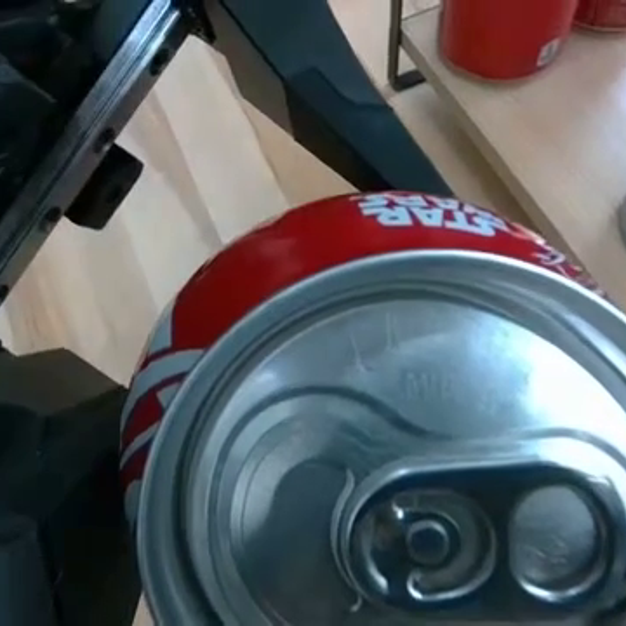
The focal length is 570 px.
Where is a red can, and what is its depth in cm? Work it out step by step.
Pixel: (501, 35)
Edges: (440, 39), (564, 39)
Apparent size = 564 - 440 = 124 px
Physical size ~ 5.6 cm
Distance = focal length * physical size / apparent size = 570 * 5.6 / 124 = 25.7 cm
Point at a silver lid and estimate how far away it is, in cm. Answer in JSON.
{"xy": [432, 451], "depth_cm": 5.3}
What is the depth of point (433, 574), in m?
0.053
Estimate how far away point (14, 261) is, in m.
0.119
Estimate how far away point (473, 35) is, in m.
0.256
